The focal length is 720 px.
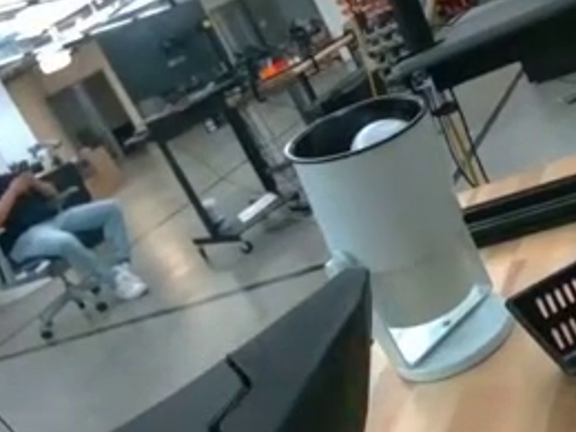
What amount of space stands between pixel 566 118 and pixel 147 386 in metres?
2.27

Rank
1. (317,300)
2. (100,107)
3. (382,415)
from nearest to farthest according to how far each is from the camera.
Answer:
(317,300) → (382,415) → (100,107)

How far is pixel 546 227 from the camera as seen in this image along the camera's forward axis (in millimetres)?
651

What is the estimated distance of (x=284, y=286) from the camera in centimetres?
342.1

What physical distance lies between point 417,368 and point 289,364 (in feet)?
1.57

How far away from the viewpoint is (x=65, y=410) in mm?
3405

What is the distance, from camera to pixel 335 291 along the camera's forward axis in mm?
97

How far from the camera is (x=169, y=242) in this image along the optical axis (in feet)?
17.09

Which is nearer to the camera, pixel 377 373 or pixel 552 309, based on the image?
pixel 552 309

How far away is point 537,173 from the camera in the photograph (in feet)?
2.49

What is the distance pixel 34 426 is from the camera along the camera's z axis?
3437 millimetres

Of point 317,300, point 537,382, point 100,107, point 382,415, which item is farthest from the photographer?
point 100,107

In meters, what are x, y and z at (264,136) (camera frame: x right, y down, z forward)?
(-0.130, -0.507, 4.623)

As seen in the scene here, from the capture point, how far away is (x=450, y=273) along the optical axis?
51.8 cm

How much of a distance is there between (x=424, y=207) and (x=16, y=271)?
4097mm

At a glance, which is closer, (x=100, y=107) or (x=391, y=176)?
(x=391, y=176)

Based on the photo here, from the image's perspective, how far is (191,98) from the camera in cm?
408.5

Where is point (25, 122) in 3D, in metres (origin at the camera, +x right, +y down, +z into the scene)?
(-1.620, -0.596, 4.861)

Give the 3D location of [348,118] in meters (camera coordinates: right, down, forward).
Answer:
(0.048, -0.075, 0.549)

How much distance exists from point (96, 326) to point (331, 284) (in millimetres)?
4414

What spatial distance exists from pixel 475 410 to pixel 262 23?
4.45 m

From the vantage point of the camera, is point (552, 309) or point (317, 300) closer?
point (317, 300)

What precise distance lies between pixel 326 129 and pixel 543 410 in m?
0.26
